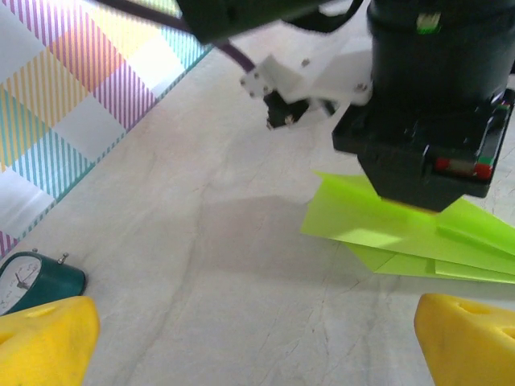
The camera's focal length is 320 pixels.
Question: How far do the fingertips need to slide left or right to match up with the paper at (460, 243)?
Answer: right 0.148m

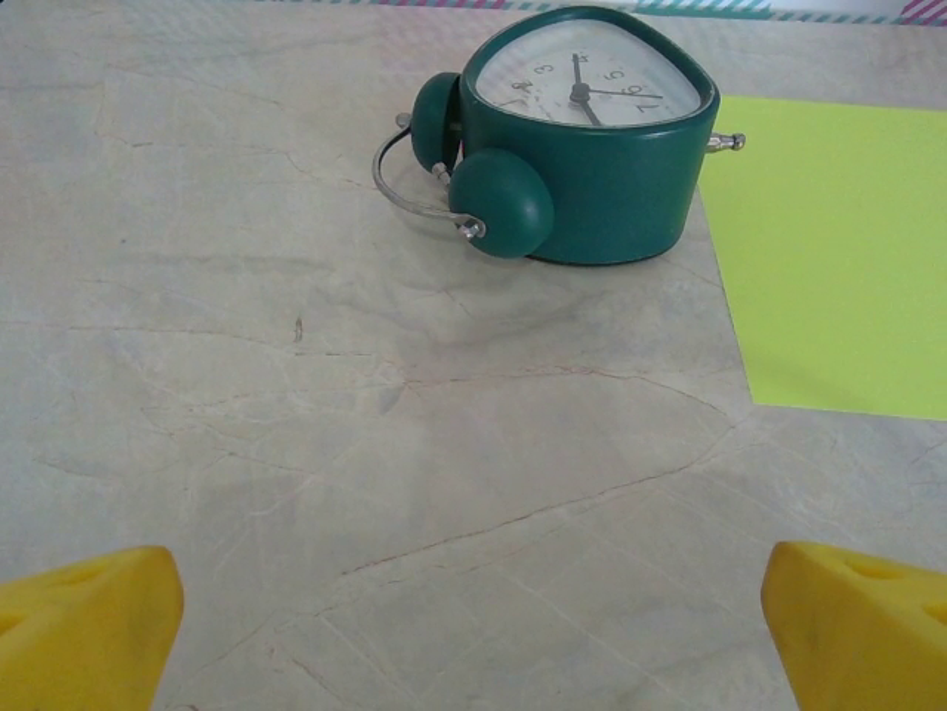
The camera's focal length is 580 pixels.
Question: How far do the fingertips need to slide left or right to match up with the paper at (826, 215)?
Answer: right 0.150m

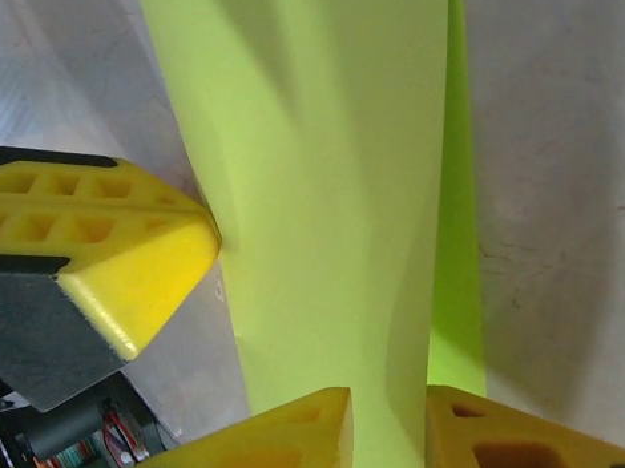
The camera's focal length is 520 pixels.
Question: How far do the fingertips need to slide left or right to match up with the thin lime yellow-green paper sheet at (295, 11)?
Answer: left 0.016m

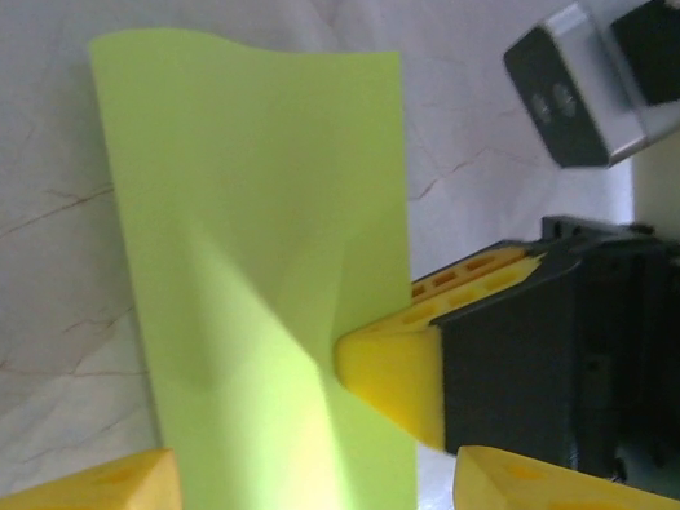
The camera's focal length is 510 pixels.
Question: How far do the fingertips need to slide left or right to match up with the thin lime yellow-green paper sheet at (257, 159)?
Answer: left 0.014m

